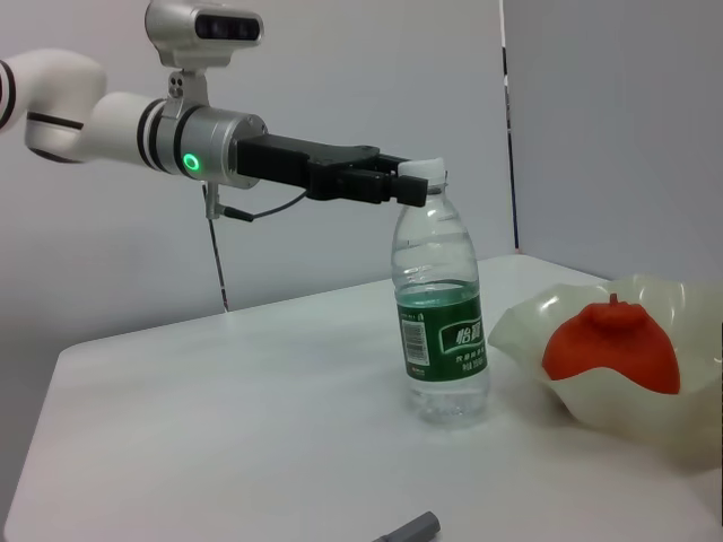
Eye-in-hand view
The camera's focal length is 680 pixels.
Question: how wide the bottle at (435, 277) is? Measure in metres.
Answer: 0.059 metres

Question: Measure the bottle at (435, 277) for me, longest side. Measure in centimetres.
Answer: 18.6 centimetres

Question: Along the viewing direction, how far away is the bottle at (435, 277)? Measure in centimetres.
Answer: 46.4 centimetres

